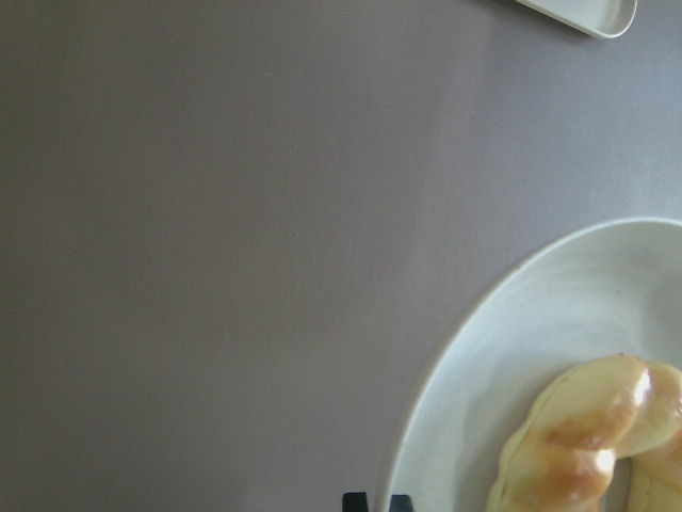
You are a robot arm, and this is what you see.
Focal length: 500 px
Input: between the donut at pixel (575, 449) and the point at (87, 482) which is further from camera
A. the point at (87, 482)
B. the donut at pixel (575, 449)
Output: A. the point at (87, 482)
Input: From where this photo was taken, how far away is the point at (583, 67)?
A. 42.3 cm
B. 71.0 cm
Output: A. 42.3 cm
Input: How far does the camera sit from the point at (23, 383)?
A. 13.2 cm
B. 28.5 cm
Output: B. 28.5 cm
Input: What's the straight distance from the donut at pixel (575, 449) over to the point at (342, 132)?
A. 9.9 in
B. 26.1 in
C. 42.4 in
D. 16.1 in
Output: A. 9.9 in
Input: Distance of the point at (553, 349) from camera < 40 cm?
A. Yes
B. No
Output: A. Yes
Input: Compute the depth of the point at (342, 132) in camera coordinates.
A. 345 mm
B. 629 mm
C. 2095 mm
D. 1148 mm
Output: A. 345 mm
